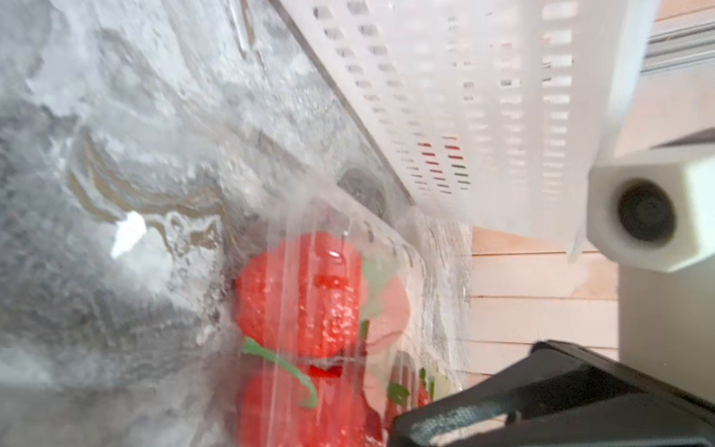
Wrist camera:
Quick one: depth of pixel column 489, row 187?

~10.2 in

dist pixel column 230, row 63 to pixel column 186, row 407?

~4.1 in

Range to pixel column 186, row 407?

~4.1 in

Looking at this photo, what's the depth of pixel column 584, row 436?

~5.1 in

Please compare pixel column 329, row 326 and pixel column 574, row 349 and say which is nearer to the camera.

Pixel column 329, row 326

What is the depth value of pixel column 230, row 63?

~5.4 in

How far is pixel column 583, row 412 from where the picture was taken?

~5.5 in

